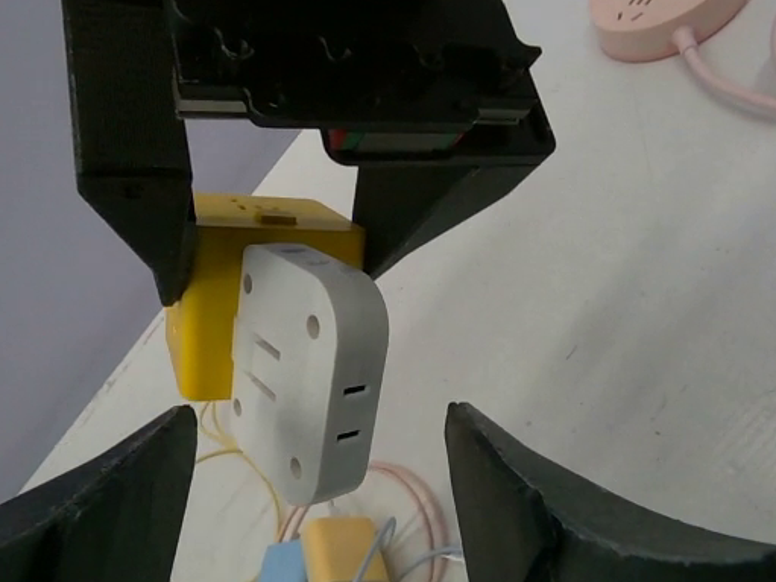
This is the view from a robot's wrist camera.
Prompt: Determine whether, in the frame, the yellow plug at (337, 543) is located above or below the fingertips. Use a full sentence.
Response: In the frame, the yellow plug at (337, 543) is below the fingertips.

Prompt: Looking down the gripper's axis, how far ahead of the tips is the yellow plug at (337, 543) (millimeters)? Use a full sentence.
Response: The approach depth from the fingertips to the yellow plug at (337, 543) is about 46mm.

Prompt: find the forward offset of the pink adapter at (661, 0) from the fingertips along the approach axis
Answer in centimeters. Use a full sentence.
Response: The axial distance from the jaws to the pink adapter at (661, 0) is 33.9cm.

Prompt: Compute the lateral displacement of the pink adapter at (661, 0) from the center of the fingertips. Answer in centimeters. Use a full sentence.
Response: To line the gripper up with the pink adapter at (661, 0), it needs to move 21.6cm right.

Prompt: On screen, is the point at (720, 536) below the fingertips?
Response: Yes.

